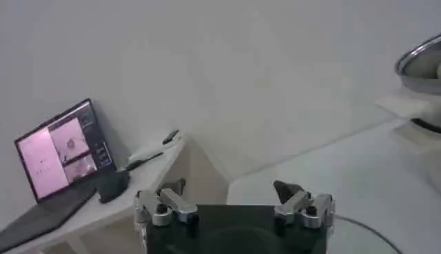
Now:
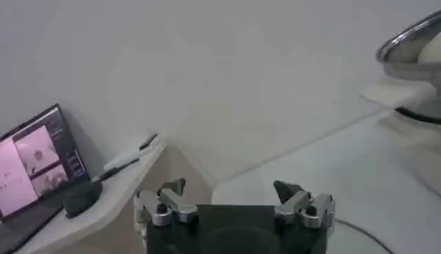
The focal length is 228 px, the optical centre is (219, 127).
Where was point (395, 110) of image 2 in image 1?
[410, 120]
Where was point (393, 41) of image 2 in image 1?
[412, 53]
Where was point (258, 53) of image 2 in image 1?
[279, 57]
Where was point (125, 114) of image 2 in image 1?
[150, 110]
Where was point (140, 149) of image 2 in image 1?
[163, 143]
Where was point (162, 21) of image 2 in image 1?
[189, 25]
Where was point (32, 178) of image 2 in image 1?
[64, 165]
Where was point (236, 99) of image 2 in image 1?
[255, 100]
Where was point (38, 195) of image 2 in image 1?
[69, 181]
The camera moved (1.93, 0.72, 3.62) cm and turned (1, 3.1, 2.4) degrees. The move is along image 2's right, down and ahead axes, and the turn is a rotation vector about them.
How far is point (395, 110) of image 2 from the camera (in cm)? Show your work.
Match in image 1: (410, 120)
Lens distortion: small
Without the rotation = (410, 120) rotated by (-1, -3.1, -2.4) degrees = (389, 117)
Shift in y = 117 - 110 = 7 px, too small to triangulate
Estimated depth ≈ 31.8 cm
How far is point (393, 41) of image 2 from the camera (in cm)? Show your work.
Match in image 1: (412, 53)
Lens distortion: small
Without the rotation = (412, 53) rotated by (-1, -3.1, -2.4) degrees = (388, 53)
Shift in y = 53 - 41 = 12 px
Pixels from centre = 53 - 127 = -74 px
Depth = (focal length × move down - pixels from centre × move ahead) / shift = (228 × 0.72 - (-74) × 3.62) / 12 = (164.16 - (-267.88)) / 12 = 432.04 / 12 = 36.0 cm
